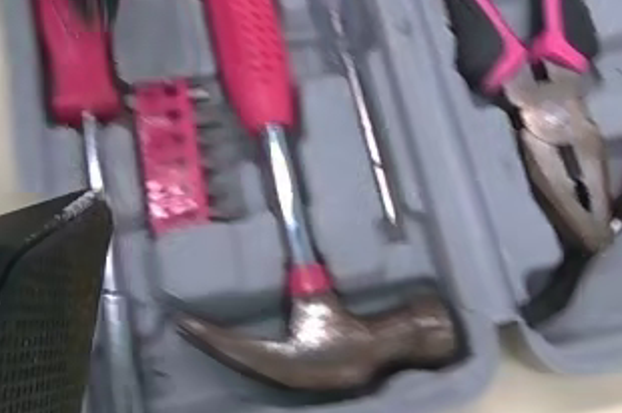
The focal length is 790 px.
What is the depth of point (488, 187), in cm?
23.8
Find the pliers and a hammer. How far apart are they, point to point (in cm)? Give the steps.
Pliers: pixel (532, 79), depth: about 25.2 cm
Hammer: pixel (332, 349), depth: about 21.3 cm
Gap across the image: about 10.1 cm
Depth gap = 25.2 - 21.3 = 3.9 cm
Total distance = sqrt(gap across the image^2 + depth gap^2) = sqrt(10.1^2 + 3.9^2) = 10.8 cm
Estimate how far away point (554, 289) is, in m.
0.230
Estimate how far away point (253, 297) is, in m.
0.219
